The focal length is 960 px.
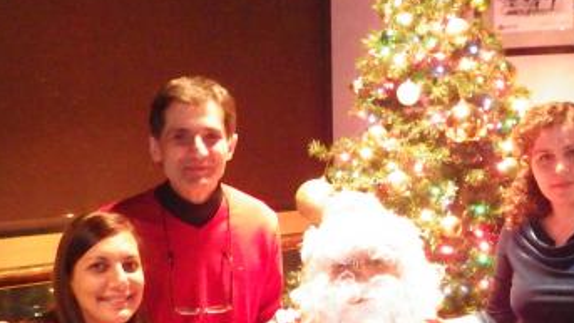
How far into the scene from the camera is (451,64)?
3.43 m

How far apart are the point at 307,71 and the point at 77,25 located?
1.28 metres

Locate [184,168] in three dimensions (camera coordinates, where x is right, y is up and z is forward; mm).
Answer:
(-251, -19, 2485)

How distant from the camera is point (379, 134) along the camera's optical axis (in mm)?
3454

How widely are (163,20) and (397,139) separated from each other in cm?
120

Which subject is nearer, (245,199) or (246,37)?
(245,199)

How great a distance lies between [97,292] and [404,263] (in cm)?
67

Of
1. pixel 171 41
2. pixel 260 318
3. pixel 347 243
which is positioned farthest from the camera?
pixel 171 41

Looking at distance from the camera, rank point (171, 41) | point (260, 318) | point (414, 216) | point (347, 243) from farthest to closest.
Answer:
1. point (171, 41)
2. point (414, 216)
3. point (260, 318)
4. point (347, 243)

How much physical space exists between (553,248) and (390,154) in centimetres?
109

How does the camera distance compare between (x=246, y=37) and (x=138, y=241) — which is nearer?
(x=138, y=241)

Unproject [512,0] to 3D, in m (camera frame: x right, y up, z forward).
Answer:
(0.93, 0.66, 3.95)

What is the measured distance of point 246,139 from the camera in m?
4.44

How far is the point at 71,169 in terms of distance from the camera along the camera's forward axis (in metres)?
3.74

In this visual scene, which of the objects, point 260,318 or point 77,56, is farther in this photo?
point 77,56

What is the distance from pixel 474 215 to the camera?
332 centimetres

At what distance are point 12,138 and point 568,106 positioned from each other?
2.02 m

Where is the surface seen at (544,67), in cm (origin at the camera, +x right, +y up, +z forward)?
(104, 38, 385)

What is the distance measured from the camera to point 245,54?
443cm

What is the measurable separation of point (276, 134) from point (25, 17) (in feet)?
4.44

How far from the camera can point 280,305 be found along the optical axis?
2.77 metres

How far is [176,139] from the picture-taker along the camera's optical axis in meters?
2.49

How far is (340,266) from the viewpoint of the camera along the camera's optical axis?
214 centimetres
